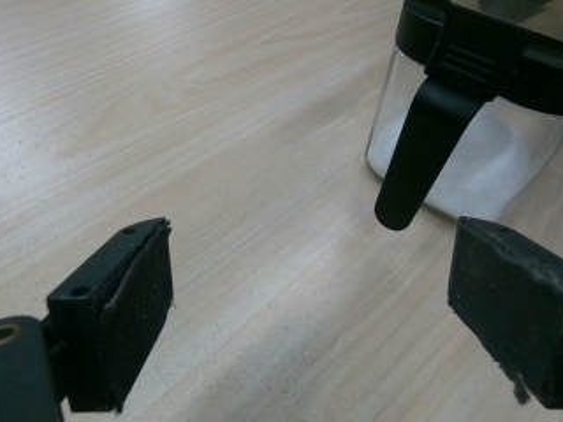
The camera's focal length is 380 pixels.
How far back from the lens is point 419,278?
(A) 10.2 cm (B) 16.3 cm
B
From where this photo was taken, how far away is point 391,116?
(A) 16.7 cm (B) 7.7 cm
A
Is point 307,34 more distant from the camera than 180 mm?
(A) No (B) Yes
B
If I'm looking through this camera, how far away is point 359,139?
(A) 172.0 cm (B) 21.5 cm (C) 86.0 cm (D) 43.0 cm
B
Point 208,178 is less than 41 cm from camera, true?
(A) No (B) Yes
B
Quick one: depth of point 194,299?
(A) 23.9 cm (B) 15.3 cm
B
